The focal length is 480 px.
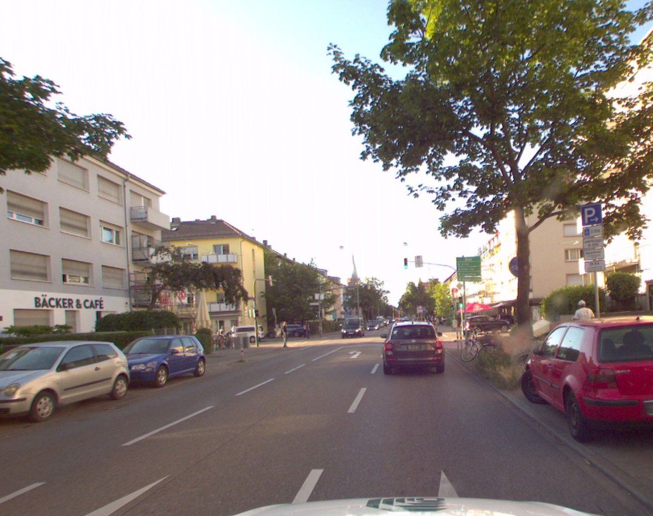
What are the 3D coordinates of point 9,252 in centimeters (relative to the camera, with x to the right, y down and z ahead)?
(-1482, -8, 2577)

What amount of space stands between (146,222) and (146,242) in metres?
1.37

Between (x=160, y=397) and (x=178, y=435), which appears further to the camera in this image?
(x=160, y=397)

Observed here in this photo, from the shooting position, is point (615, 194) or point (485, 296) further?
point (485, 296)

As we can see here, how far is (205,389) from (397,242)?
112ft

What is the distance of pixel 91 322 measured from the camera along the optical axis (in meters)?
30.6

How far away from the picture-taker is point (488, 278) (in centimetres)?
7134

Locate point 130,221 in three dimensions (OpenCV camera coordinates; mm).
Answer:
(-13052, -2289, 35964)

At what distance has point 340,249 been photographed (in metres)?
45.7

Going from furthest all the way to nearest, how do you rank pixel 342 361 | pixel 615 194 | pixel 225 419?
pixel 342 361 → pixel 615 194 → pixel 225 419

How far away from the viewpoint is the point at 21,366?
10.2 metres

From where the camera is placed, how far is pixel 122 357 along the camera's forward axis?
12609 millimetres

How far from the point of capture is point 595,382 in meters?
4.71

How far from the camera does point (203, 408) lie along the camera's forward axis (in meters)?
9.26

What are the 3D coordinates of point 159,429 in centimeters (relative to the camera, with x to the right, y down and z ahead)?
(-252, 263, 760)

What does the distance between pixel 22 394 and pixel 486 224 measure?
10232 mm

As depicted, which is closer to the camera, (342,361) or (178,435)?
(178,435)

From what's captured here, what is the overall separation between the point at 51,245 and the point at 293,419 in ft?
82.7

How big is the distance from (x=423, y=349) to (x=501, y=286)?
193 feet

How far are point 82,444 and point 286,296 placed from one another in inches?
2090

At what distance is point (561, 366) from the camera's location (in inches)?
222

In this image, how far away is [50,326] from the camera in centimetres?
2751

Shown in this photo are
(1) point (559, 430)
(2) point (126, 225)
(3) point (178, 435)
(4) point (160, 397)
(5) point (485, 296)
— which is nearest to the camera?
(1) point (559, 430)
